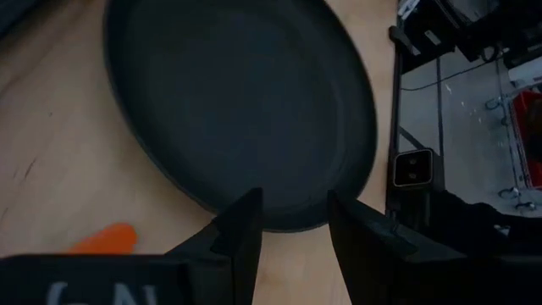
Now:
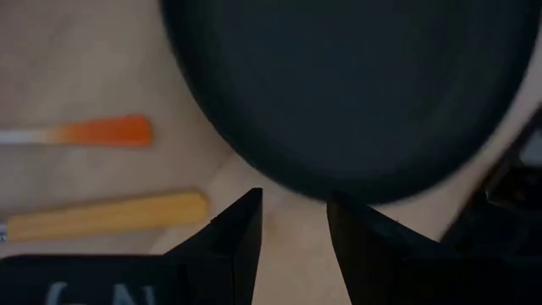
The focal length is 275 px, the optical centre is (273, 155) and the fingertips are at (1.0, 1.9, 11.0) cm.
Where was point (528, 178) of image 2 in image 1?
[410, 162]
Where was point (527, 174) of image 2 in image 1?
[408, 159]
